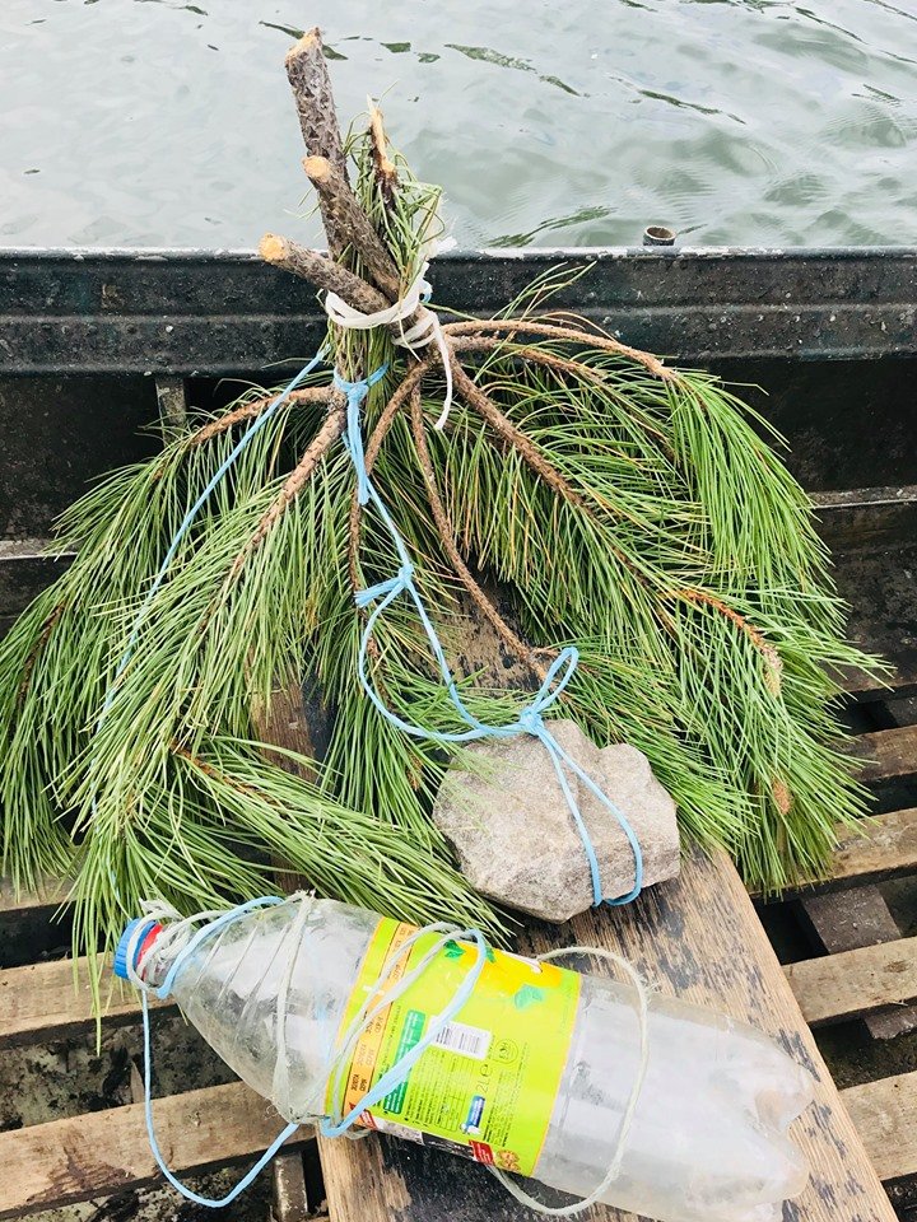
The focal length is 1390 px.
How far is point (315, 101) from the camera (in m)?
0.686
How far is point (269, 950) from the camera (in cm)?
72.6
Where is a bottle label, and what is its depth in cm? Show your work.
Location: (468, 1053)
Opposite edges: (363, 964), (549, 1119)
Size in the image = √((549 − 363)² + (1119 − 964)²) = 242 px
Physical size ≈ 11.9 cm
Depth = focal length × physical size / size in the image = 1390 × 11.9 / 242 = 68.4 cm
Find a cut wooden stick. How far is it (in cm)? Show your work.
Location: (317, 115)
Opposite edges: (305, 33), (340, 252)
Size in the image = √((340 − 305)² + (252 − 33)²) = 222 px
Physical size ≈ 11.0 cm
Depth = focal length × physical size / size in the image = 1390 × 11.0 / 222 = 68.9 cm
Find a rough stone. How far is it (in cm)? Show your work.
Location: (543, 828)
Opposite edges: (433, 812), (678, 835)
Size in the image = √((678 − 433)² + (835 − 812)²) = 246 px
Physical size ≈ 13.8 cm
Depth = focal length × physical size / size in the image = 1390 × 13.8 / 246 = 78.0 cm
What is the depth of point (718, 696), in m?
0.860
